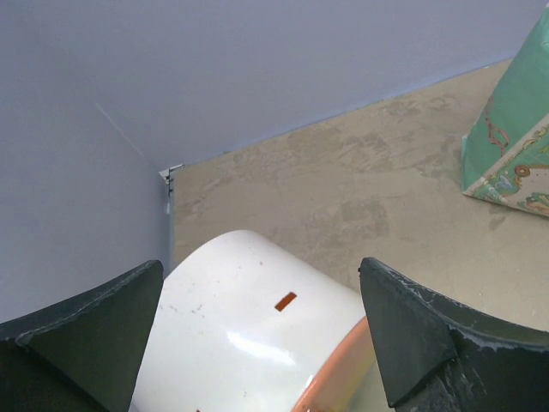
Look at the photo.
The gripper needs to line up with the green packet; what side-to-side move does that take?
A) 0.31 m left
B) 0.31 m right
B
What forward advance puts the fingertips level with the green packet?
A) 0.11 m
B) 0.17 m
C) 0.27 m
C
